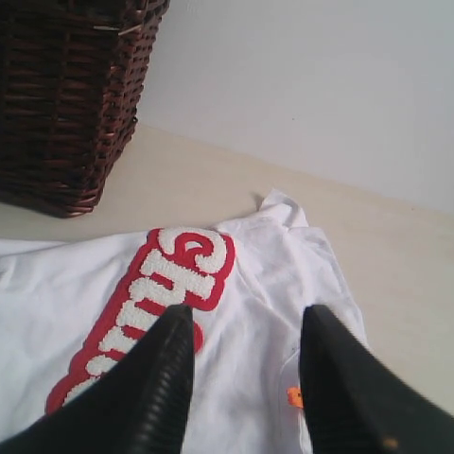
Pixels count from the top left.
1. Taking x to grow rightward, would the offset dx = x_centre - x_object for the white T-shirt @ column 43, row 314 be positive or negative?
positive
2. If this photo were printed on thin paper and viewed from the printed side, on which side would the basket @ column 43, row 79 be: left or right?
left
